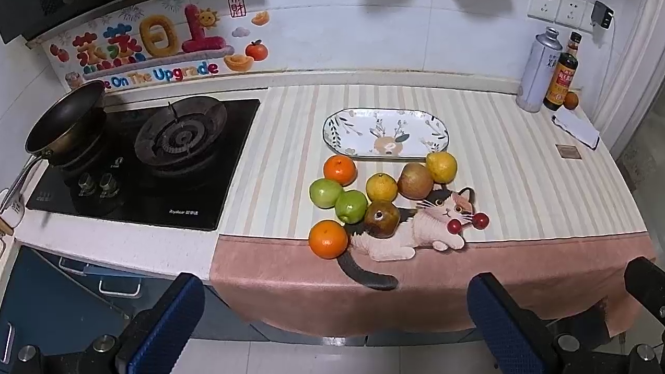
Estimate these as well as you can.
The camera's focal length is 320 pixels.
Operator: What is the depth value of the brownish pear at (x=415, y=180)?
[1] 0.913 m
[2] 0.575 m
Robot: 2
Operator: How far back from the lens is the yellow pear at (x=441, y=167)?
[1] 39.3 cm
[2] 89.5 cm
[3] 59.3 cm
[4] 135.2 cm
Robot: 3
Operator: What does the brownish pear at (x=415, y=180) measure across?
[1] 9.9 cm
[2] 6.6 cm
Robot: 2
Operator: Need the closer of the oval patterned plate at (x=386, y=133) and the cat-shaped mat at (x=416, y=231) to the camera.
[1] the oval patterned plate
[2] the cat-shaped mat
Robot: 2
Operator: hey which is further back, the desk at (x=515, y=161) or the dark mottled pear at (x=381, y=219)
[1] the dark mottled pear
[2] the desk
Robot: 2
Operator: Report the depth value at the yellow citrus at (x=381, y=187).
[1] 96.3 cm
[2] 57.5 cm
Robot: 2
